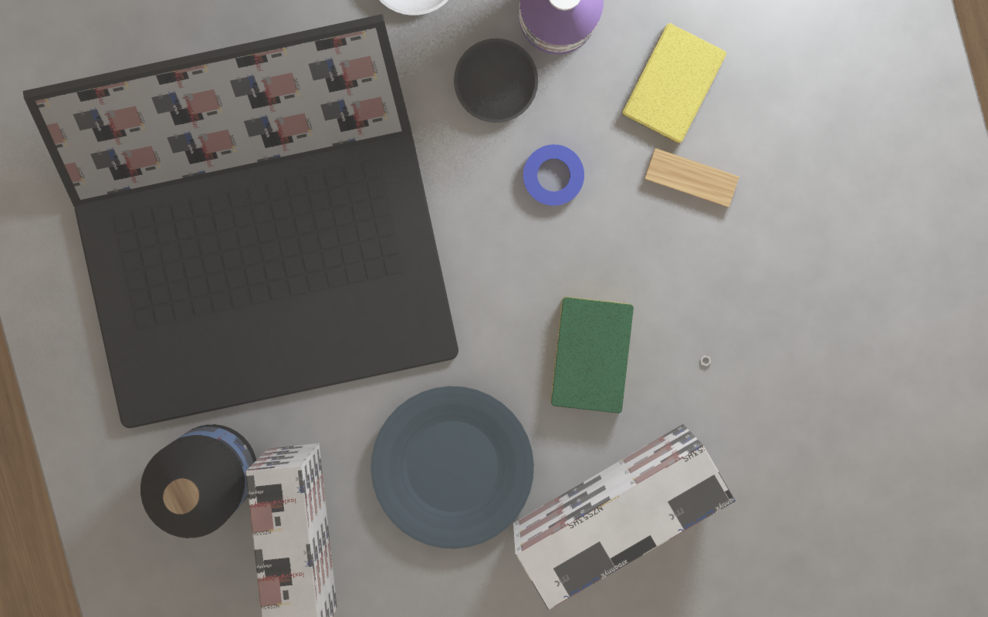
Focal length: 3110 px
**Question:** depth of pixel (482, 268)
**Answer:** Approximately 3.02 meters.

**Question:** depth of the bottle at (197, 480)
**Answer:** Approximately 2.74 meters.

**Question:** depth of the plate at (452, 467)
**Answer:** Approximately 3.02 meters.

**Question:** depth of pixel (285, 518)
**Answer:** Approximately 2.75 meters.

**Question:** depth of the box at (619, 515)
**Answer:** Approximately 2.74 meters.

**Question:** depth of pixel (611, 570)
**Answer:** Approximately 2.74 meters.

**Question:** Estimate the camera's range to pixel (69, 170).
**Answer:** Approximately 2.95 meters.

